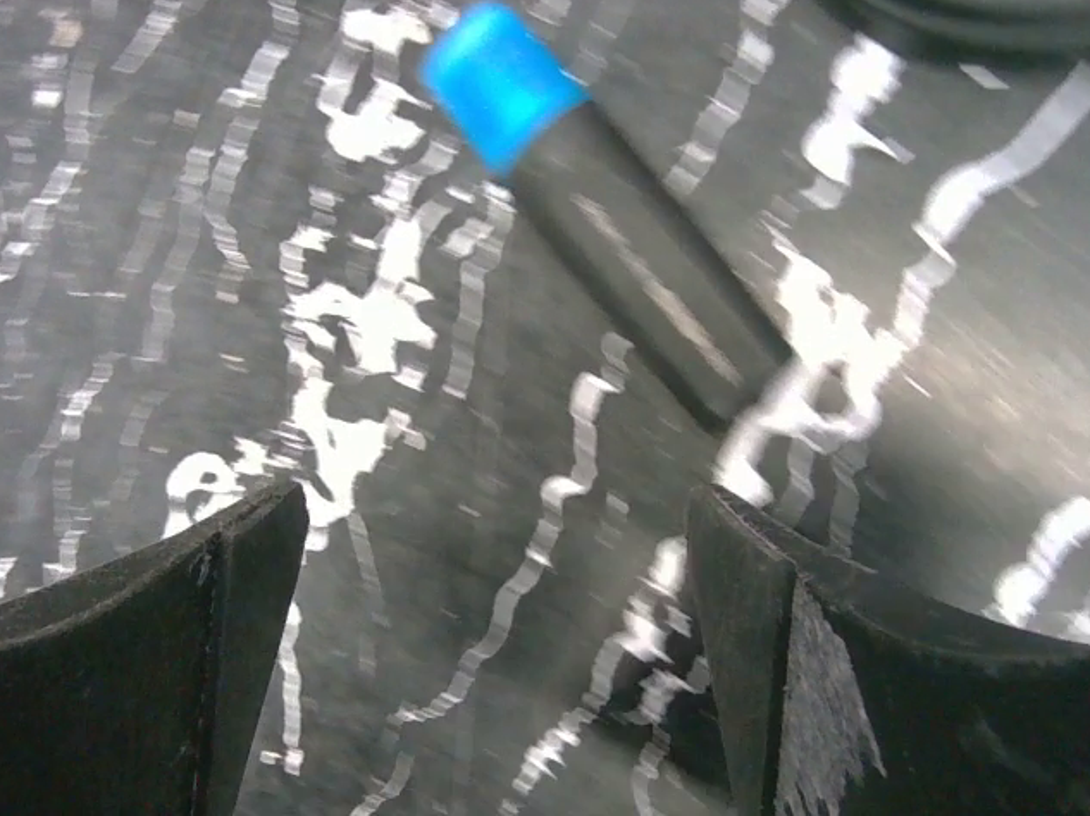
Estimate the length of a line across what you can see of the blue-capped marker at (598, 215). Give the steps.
True span ≈ 2.5 cm
Edge pixels: (556, 250), (651, 173)
Apparent span = √((651 − 556)² + (250 − 173)²) = 122 px
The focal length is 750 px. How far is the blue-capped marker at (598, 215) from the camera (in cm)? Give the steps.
Depth = focal length × true span / apparent span = 750 × 2.5 / 122 = 15.4 cm
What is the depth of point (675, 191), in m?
0.162
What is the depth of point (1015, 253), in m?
0.136
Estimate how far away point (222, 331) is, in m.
0.214
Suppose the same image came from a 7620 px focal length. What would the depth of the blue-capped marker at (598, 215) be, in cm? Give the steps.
Depth = focal length × true span / apparent span = 7620 × 2.5 / 122 = 156.1 cm
